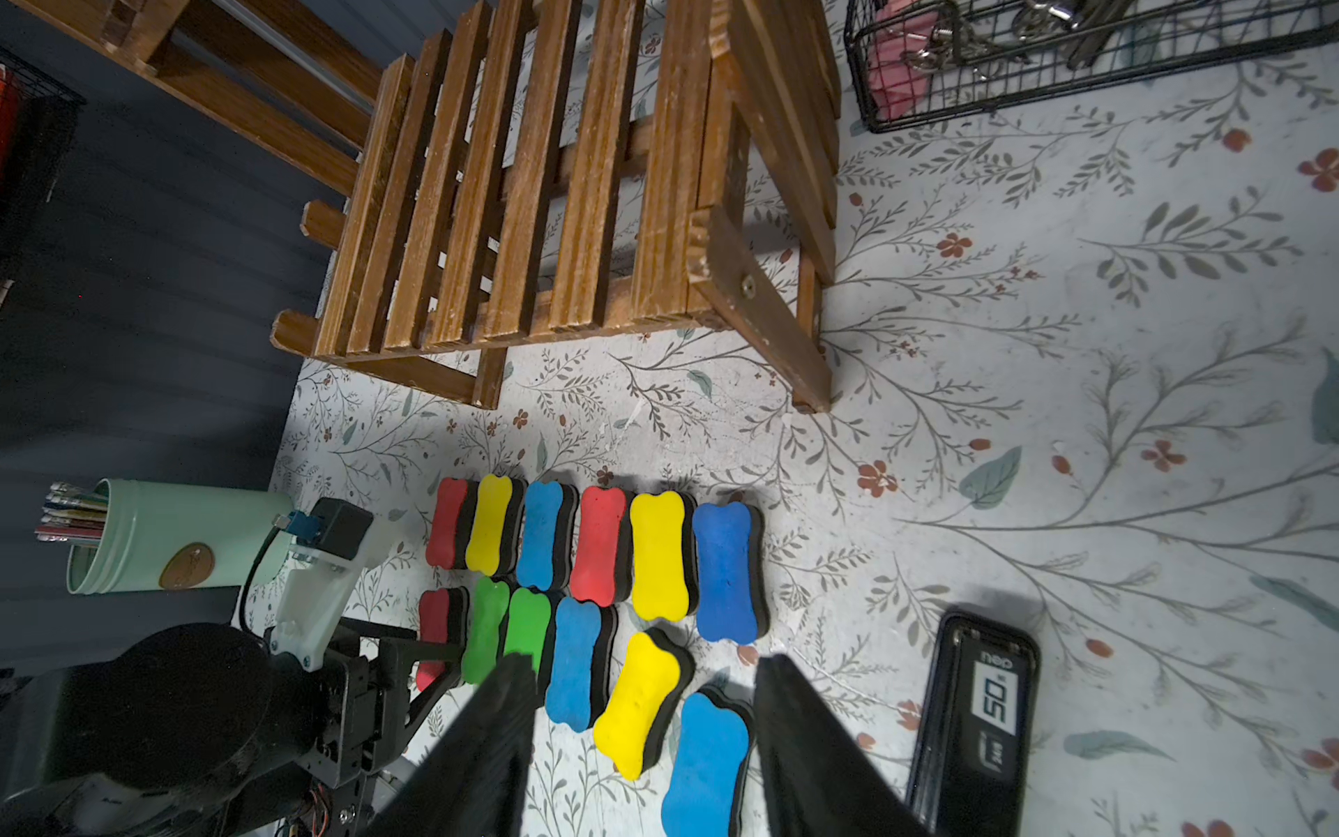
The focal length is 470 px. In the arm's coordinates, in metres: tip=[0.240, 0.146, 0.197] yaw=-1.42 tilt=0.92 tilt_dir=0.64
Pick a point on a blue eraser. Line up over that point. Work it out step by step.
Blue eraser: pixel (727, 527)
Spot straight below the gripper: (838, 614)
Gap right in the image ≈ -0.052 m
Gap up in the image ≈ 0.042 m
Image right, in the arm's axes = (cos(yaw), sin(yaw)) = (cos(-1.42), sin(-1.42)) = (0.150, -0.989)
Image up, in the arm's axes = (-sin(yaw), cos(yaw)) = (0.989, 0.150)
Move = gap right × image right + gap up × image up = -0.052 × (0.150, -0.989) + 0.042 × (0.989, 0.150) = (0.034, 0.058) m
Target = tip + move = (0.240, 0.146) + (0.034, 0.058) = (0.274, 0.204) m
Distance to move = √(0.034² + 0.058²) = 0.067 m
Lined up before moving (within 0.02 m)? 0.067 ≥ 0.02, so no
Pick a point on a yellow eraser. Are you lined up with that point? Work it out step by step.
Yellow eraser: pixel (657, 667)
Spot straight below the gripper: (838, 614)
Gap right in the image ≈ -0.101 m
Gap up in the image ≈ -0.030 m
Image right, in the arm's axes = (cos(yaw), sin(yaw)) = (cos(-1.42), sin(-1.42)) = (0.150, -0.989)
Image up, in the arm's axes = (-sin(yaw), cos(yaw)) = (0.989, 0.150)
Move = gap right × image right + gap up × image up = -0.101 × (0.150, -0.989) + (-0.030) × (0.989, 0.150) = (-0.045, 0.095) m
Target = tip + move = (0.240, 0.146) + (-0.045, 0.095) = (0.195, 0.241) m
Distance to move = √((-0.045)² + 0.095²) = 0.105 m
Lined up (within 0.02 m)? 0.105 ≥ 0.02, so no
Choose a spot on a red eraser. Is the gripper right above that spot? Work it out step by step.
Red eraser: pixel (457, 492)
Spot straight below the gripper: (838, 614)
Gap right in the image ≈ -0.299 m
Gap up in the image ≈ 0.079 m
Image right, in the arm's axes = (cos(yaw), sin(yaw)) = (cos(-1.42), sin(-1.42)) = (0.150, -0.989)
Image up, in the arm's axes = (-sin(yaw), cos(yaw)) = (0.989, 0.150)
Move = gap right × image right + gap up × image up = -0.299 × (0.150, -0.989) + 0.079 × (0.989, 0.150) = (0.033, 0.308) m
Target = tip + move = (0.240, 0.146) + (0.033, 0.308) = (0.273, 0.454) m
Distance to move = √(0.033² + 0.308²) = 0.310 m
Lined up (within 0.02 m)? 0.310 ≥ 0.02, so no
